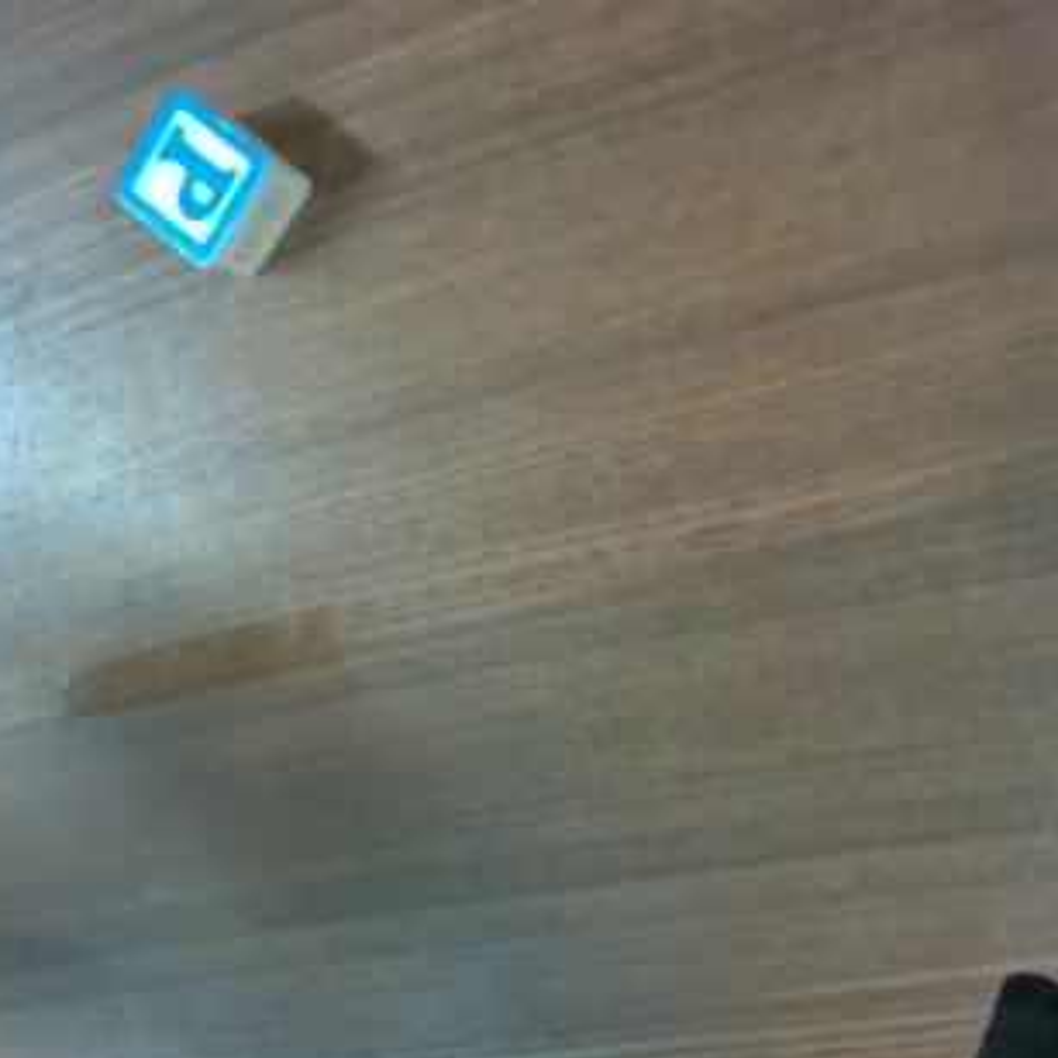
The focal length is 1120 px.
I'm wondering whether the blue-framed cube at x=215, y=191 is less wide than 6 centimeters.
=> yep
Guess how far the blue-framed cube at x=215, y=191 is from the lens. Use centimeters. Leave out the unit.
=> 25.8
